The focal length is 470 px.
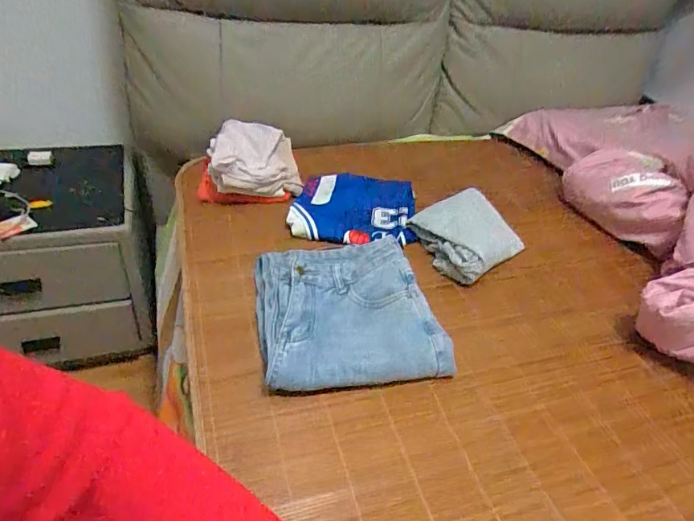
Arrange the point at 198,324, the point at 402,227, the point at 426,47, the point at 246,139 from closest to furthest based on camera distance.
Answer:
the point at 198,324 < the point at 402,227 < the point at 246,139 < the point at 426,47

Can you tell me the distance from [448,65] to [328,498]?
1190 mm

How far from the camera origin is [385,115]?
1315 millimetres

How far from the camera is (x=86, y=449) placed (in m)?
0.282

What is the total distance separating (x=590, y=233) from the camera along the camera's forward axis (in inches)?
39.47

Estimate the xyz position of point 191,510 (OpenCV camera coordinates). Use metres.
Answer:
(-0.104, 0.166, 0.313)

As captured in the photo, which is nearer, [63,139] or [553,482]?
[553,482]

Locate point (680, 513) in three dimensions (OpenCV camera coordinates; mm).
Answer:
(377, 285, 530)

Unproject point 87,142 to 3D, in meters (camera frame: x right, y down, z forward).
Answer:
(-0.668, -0.303, 1.205)

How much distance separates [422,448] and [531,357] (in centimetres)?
24.3

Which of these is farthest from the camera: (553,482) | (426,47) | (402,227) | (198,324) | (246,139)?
(426,47)

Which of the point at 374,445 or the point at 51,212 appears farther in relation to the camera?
the point at 51,212

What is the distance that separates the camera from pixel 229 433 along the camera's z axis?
1.808 ft

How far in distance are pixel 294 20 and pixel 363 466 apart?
91.8 centimetres

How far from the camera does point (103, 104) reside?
45.48 inches

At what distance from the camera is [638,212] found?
935mm

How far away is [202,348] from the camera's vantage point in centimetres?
66.1

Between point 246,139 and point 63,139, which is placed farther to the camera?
point 63,139

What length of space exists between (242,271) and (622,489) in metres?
0.605

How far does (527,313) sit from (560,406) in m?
0.176

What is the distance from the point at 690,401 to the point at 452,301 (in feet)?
1.182

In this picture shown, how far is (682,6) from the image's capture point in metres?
1.406

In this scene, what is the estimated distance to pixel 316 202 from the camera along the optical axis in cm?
93.1
